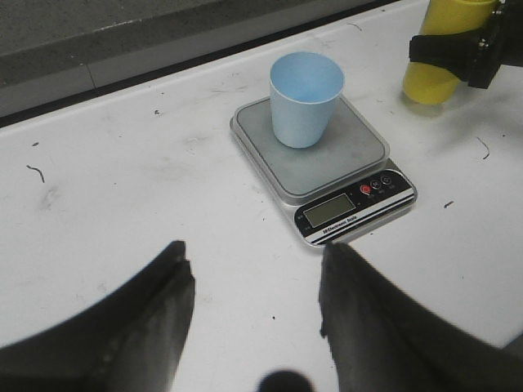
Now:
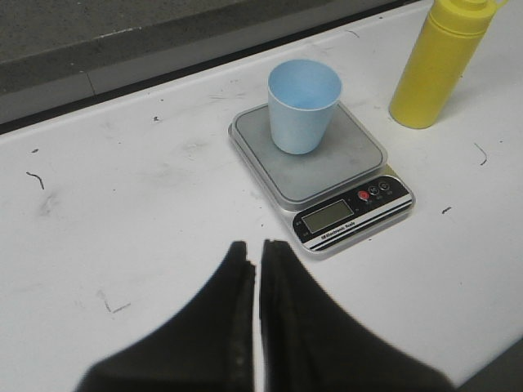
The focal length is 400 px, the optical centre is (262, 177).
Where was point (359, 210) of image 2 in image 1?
[360, 204]
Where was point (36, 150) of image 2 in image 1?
[36, 144]
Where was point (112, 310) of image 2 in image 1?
hidden
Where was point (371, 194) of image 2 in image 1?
[373, 188]
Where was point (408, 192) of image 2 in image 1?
[410, 186]
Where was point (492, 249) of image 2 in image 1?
[494, 243]
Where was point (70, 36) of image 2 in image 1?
[70, 28]
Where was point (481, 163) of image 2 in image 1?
[484, 157]
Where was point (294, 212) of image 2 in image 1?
[296, 206]
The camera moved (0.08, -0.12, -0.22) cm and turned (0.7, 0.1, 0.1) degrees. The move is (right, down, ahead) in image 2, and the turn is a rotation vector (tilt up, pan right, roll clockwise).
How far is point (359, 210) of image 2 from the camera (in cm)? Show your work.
In image 1: (360, 204)
Lens distortion: small
Corrected for the turn = (360, 204) rotated by (-0.7, -0.1, -0.1) degrees = (359, 209)
Shift in y = 209 - 210 = -1 px, too small to triangulate
Estimated depth ≈ 42.9 cm
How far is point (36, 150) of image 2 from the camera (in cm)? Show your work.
In image 1: (36, 144)
Lens distortion: small
Corrected for the turn = (36, 144) rotated by (-0.7, -0.1, -0.1) degrees = (35, 149)
Shift in x = 35 - 36 = -1 px, too small to triangulate
Estimated depth ≈ 48.4 cm
